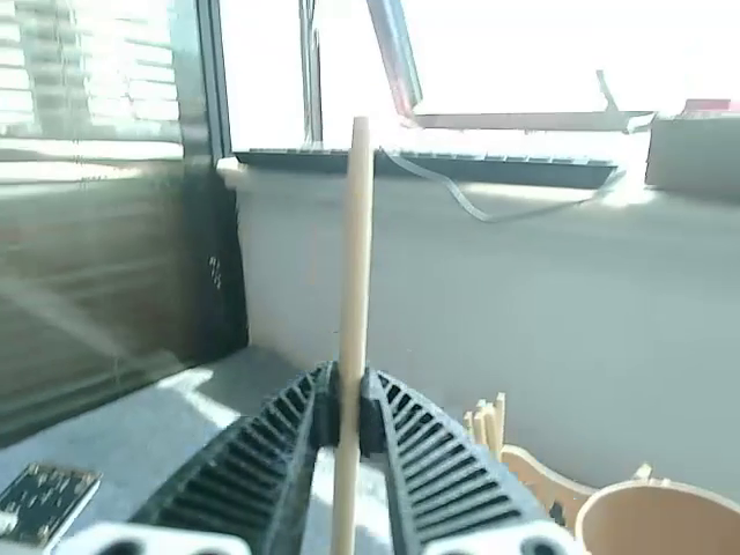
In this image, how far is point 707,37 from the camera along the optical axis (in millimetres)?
658

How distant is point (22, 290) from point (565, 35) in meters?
0.771

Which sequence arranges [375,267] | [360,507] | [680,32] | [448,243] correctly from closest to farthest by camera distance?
[360,507] → [448,243] → [375,267] → [680,32]

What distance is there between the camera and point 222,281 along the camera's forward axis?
0.748 m

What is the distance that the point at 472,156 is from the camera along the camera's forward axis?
0.463 metres

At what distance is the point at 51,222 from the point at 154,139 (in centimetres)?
15.3

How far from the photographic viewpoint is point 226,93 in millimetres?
686

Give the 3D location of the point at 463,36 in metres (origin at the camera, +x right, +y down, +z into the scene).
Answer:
(0.127, -0.387, 0.836)

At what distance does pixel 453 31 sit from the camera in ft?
2.754

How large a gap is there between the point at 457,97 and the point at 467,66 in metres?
0.059

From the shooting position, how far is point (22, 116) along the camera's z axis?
0.539 metres

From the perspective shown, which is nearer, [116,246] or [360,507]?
[360,507]

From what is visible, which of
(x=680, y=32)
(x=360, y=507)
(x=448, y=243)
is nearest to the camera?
(x=360, y=507)

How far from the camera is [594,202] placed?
399mm

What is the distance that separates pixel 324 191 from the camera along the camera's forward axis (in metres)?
0.585

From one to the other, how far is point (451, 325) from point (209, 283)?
0.367m

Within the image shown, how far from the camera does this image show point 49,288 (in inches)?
23.23

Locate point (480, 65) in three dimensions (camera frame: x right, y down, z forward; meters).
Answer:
(0.158, -0.346, 0.850)

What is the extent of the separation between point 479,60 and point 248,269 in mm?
497

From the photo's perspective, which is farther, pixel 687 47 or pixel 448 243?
pixel 687 47

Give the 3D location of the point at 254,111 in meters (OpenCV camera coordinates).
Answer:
(-0.181, -0.235, 0.735)

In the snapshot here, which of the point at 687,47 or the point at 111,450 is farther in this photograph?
the point at 687,47

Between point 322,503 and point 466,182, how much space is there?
324mm
